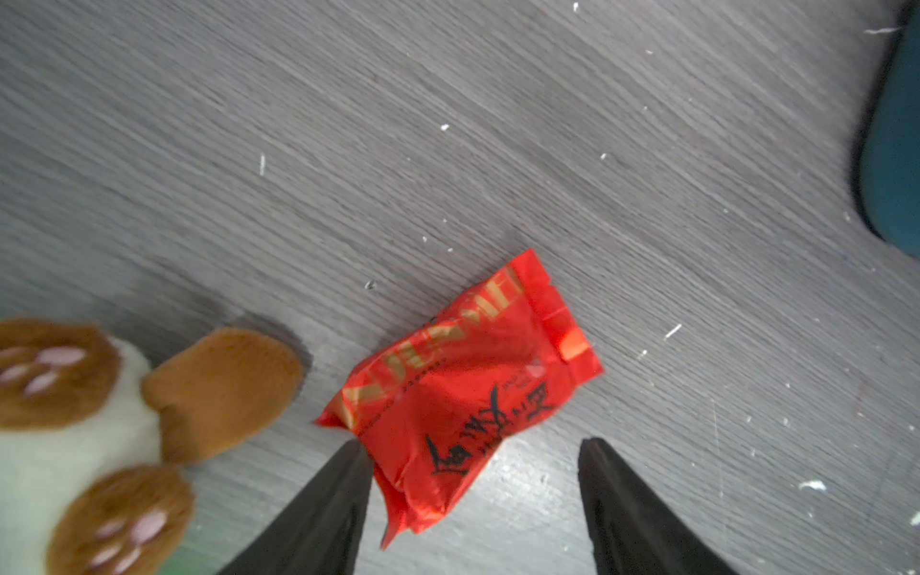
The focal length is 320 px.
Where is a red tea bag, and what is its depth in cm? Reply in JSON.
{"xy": [493, 366], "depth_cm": 10.9}
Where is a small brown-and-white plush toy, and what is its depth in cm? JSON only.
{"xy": [103, 424], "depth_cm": 9.1}
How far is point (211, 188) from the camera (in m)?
0.12
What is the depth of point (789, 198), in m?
0.15
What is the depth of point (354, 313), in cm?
12.5
